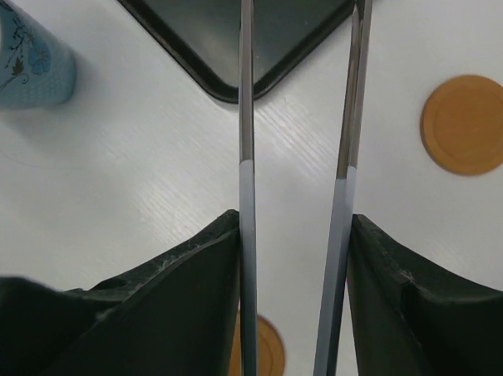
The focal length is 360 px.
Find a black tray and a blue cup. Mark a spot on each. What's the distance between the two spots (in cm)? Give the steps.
Black tray: pixel (184, 8), depth ≈ 30.7 cm
Blue cup: pixel (13, 65), depth ≈ 21.5 cm
Gap across the image ≈ 10.7 cm
Depth gap = 30.7 - 21.5 = 9.2 cm
Distance = √(gap across the image² + depth gap²) = √(10.7² + 9.2²) = 14.1 cm
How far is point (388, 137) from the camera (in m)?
0.320
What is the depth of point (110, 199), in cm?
31.2
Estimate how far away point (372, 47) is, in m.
0.316
